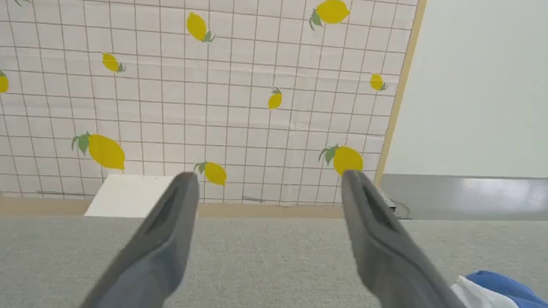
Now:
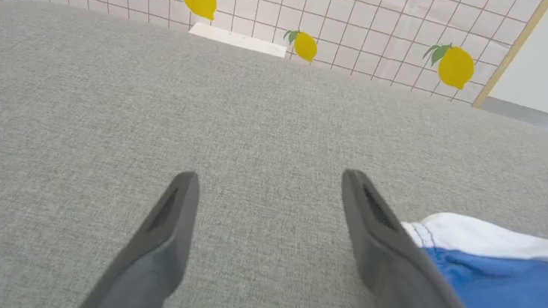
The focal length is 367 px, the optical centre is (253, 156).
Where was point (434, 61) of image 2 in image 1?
[328, 160]
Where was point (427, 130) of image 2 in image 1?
[307, 265]
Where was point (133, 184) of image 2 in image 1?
out of view
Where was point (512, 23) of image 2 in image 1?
[378, 119]
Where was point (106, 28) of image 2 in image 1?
[5, 241]
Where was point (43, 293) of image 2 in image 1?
out of view
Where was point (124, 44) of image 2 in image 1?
[23, 256]
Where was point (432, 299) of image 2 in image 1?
on the gripper
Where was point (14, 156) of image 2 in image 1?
out of view
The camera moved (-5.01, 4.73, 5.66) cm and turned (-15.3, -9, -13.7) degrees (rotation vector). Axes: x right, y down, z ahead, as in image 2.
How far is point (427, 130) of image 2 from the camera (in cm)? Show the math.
Same point in image 1: (307, 265)
Lens distortion: small
Without the rotation = (307, 265) rotated by (15.3, 9, 13.7) degrees = (348, 183)
Shift in x = 348 - 427 = -79 px
Pixels from centre = 348 - 253 = 95 px
Depth = (focal length · move right - pixels from centre · move ahead) / shift = (367 · (-5.01) - 95 · 5.66) / (-79) = (-1838.67 - 537.7) / (-79) = -2376.37 / (-79) = 30.1 cm
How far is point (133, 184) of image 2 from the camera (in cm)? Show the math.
Same point in image 1: out of view, so can't triangulate
Depth by eye ≈ 19.4 cm
